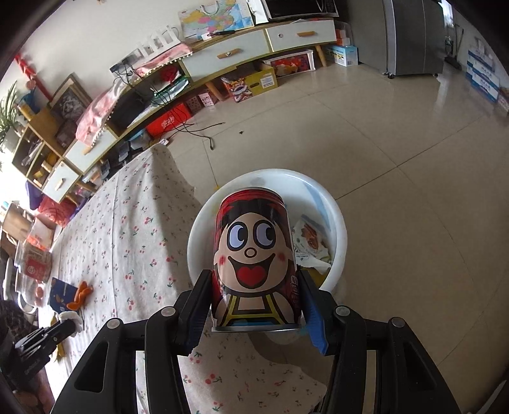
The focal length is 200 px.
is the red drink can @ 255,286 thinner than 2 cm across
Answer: No
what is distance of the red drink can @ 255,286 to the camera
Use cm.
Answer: 8.8 cm
